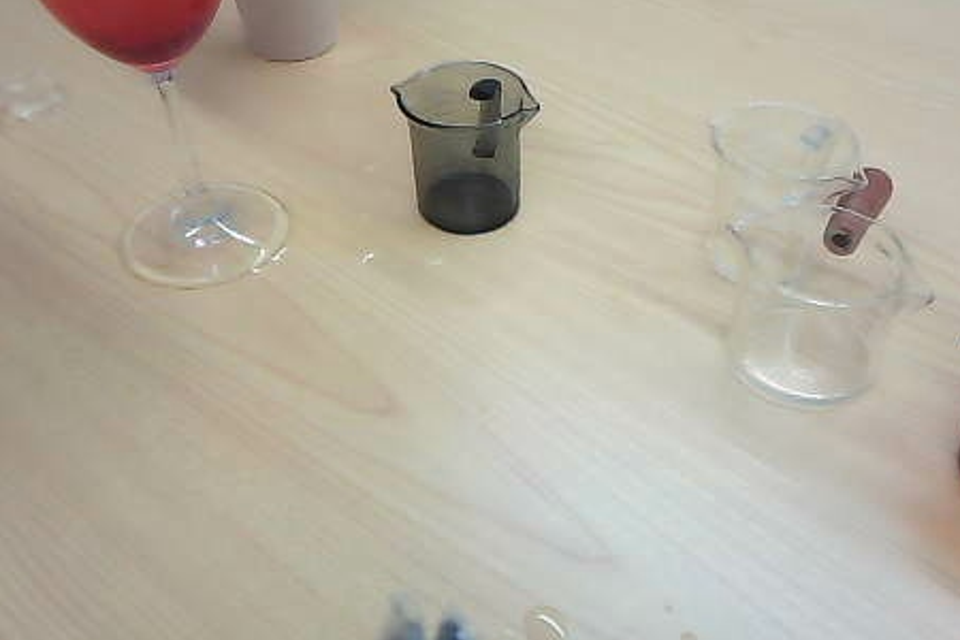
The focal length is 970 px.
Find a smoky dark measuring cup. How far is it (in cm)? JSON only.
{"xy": [464, 109], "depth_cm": 45.3}
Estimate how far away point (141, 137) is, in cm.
51.8
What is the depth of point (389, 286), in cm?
42.9
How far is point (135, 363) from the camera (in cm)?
39.5
